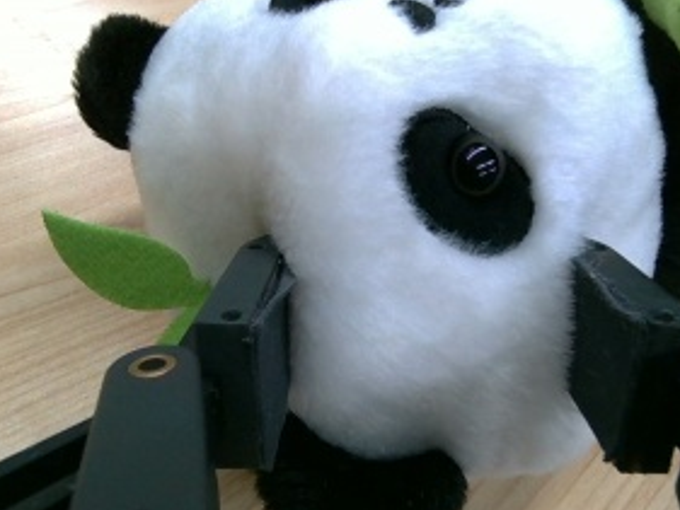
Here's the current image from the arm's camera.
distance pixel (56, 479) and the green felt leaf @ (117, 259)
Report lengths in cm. 5.6 centimetres.
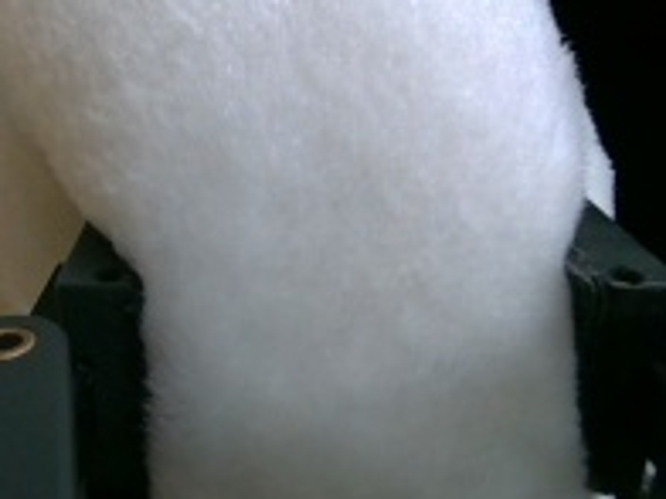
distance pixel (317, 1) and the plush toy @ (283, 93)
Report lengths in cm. 1.1 centimetres.
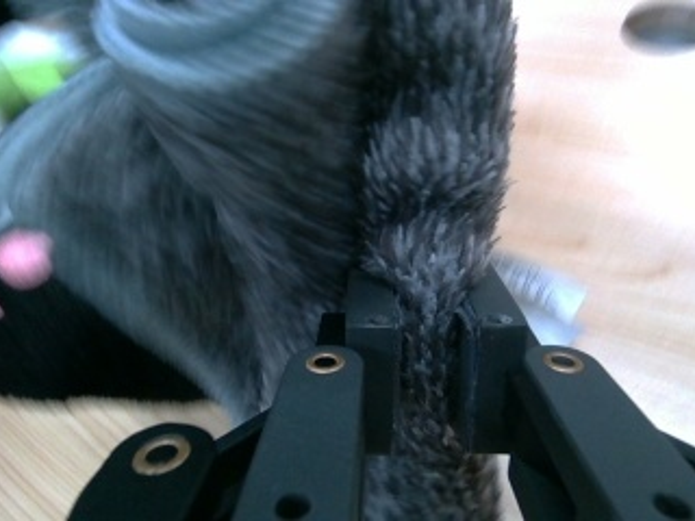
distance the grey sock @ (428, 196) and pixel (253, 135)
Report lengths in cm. 3.3 centimetres.
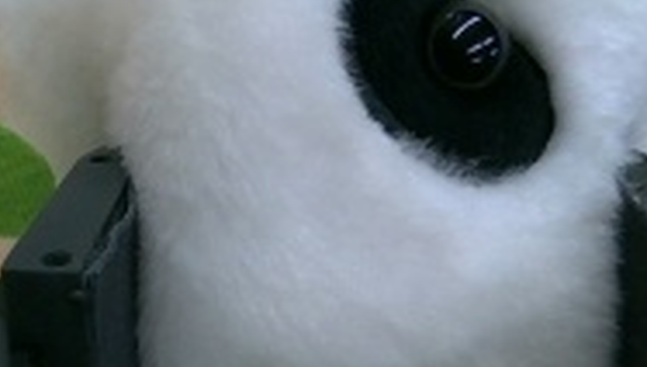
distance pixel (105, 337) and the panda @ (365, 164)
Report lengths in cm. 3.0 centimetres.
